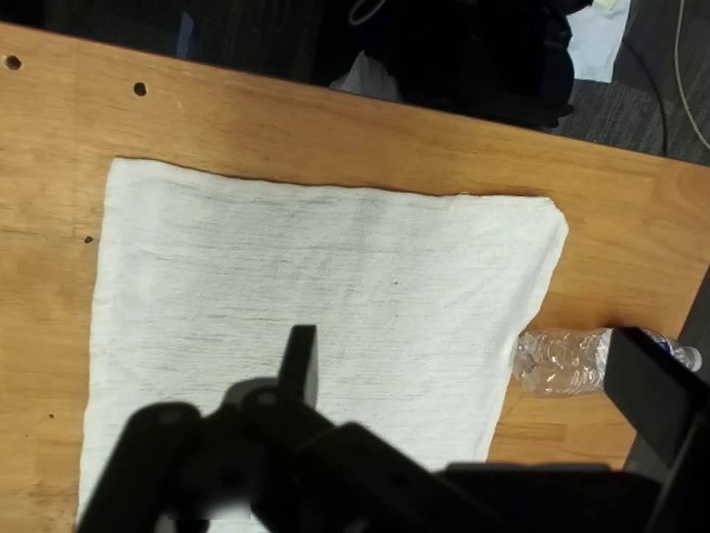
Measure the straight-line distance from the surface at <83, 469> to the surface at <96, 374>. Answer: 0.100 metres
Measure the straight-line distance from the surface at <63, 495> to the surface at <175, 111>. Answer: 0.362 metres
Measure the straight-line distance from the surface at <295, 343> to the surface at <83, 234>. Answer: 0.340 metres
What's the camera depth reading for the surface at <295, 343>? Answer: 0.142 metres
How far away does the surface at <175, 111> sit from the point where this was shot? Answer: 0.400 metres
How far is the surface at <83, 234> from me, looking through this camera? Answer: 0.419 metres
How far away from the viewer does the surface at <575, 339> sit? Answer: 0.531 metres
